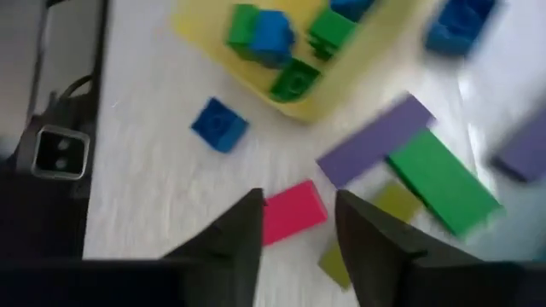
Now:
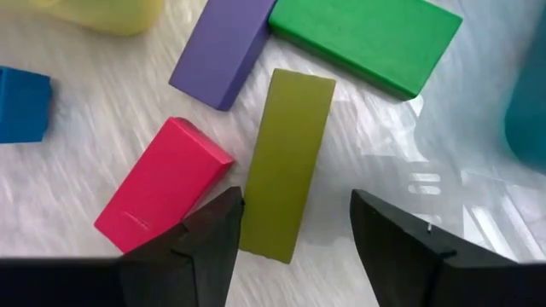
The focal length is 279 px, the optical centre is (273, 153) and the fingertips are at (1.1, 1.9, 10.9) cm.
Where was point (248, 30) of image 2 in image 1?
[374, 153]
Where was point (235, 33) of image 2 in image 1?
[366, 153]
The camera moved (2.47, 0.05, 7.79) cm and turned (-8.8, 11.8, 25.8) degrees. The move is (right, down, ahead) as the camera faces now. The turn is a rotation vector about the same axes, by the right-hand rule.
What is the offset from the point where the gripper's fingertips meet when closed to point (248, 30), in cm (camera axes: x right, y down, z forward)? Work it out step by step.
In image 1: (374, 153)
Lens distortion: small
With the camera's turn undone = (374, 153) rotated by (8.8, -11.8, -25.8) degrees = (297, 82)
Disparity in y = 82 - 30 = 52 px
Pixels from centre = 82 - 153 = -71 px
Depth = (focal length * move down - pixels from centre * move ahead) / disparity = (279 * 0.05 - (-71) * 7.79) / 52 = (13.95 - (-553.09)) / 52 = 567.04 / 52 = 10.9 cm
Right of the camera = (x - centre x) * depth / focal length = (248 - 273) * 10.9 / 279 = -1.0 cm
Down from the camera = (y - centre y) * depth / focal length = (30 - 153) * 10.9 / 279 = -4.8 cm
From the fingertips = (right, down, depth) - fingertips = (-1.0, -4.8, 10.9) - (1.1, 1.9, 10.9) = (-2.1, -6.7, 0.0) cm
Would the fingertips close on that exact spot? no
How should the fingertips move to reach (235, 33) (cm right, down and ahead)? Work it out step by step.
In image 1: (366, 153)
Lens distortion: small
With the camera's turn undone = (366, 153) rotated by (8.8, -11.8, -25.8) degrees = (290, 85)
Disparity in x = 290 - 235 = 55 px
Pixels from centre = 290 - 273 = 17 px
Depth = (focal length * move right - pixels from centre * move ahead) / disparity = (279 * 2.47 - 17 * 7.79) / 55 = (689.13 - 132.43) / 55 = 556.7 / 55 = 10.1 cm
Right of the camera = (x - centre x) * depth / focal length = (235 - 273) * 10.1 / 279 = -1.4 cm
Down from the camera = (y - centre y) * depth / focal length = (33 - 153) * 10.1 / 279 = -4.3 cm
From the fingertips = (right, down, depth) - fingertips = (-1.4, -4.3, 10.1) - (1.1, 1.9, 10.9) = (-2.5, -6.2, -0.8) cm
Would the fingertips close on that exact spot? no
